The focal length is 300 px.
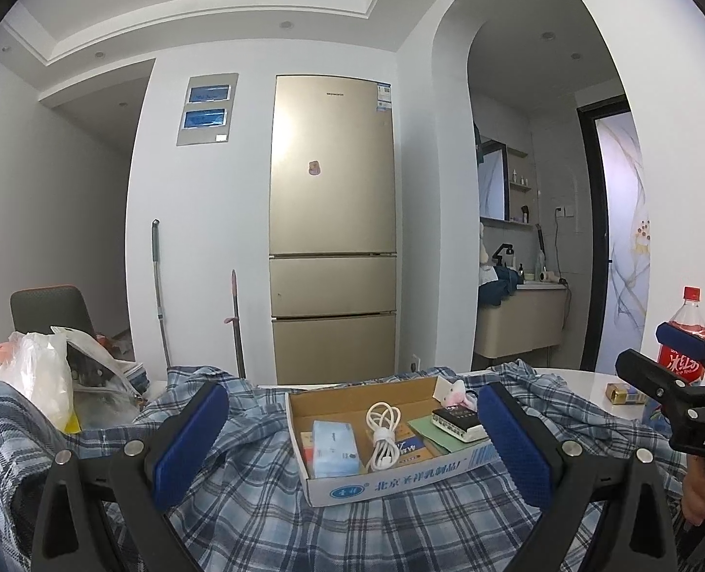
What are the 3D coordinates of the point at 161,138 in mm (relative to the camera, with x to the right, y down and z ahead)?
(-1143, -903, 1374)

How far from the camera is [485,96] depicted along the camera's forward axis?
72.61 inches

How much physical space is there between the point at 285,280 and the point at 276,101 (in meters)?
0.77

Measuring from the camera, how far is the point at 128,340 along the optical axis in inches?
109.70

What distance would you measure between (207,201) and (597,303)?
2554 millimetres

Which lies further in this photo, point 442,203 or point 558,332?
point 558,332

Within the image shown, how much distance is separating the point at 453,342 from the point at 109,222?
3.69 meters

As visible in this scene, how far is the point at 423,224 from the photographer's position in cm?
154.2

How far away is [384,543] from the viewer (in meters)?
0.18

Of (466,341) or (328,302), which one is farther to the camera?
(466,341)

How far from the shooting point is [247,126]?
59.01 inches

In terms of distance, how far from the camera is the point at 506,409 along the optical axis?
8.8 centimetres

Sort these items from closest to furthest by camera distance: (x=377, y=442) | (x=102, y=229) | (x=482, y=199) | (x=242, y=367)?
(x=377, y=442) < (x=242, y=367) < (x=482, y=199) < (x=102, y=229)

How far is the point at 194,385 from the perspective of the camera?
0.39 m

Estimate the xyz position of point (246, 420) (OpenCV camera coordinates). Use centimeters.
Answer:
(-14.4, 18.2, 36.0)

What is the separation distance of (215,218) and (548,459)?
172.5 cm

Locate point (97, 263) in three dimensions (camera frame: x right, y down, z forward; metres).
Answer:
(-2.772, -0.281, 2.368)

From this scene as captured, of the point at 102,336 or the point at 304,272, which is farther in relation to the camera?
the point at 102,336

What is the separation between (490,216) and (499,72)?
3.638 feet

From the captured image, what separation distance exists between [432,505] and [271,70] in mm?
2102

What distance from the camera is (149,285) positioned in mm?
1452

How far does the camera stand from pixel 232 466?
252mm

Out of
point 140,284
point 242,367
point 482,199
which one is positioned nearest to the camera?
point 242,367
